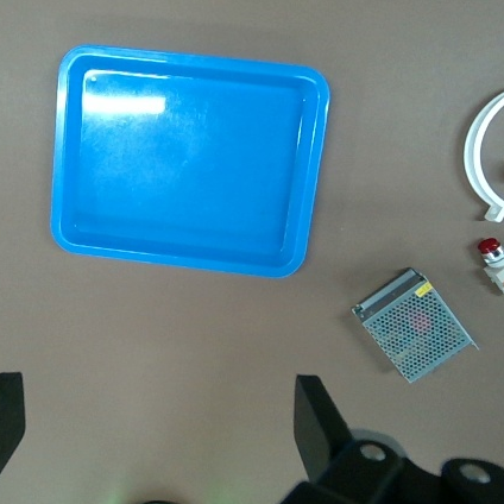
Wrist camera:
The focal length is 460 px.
<question>need width of the blue tray
Use cm. Just the number.</question>
<answer>33.0</answer>
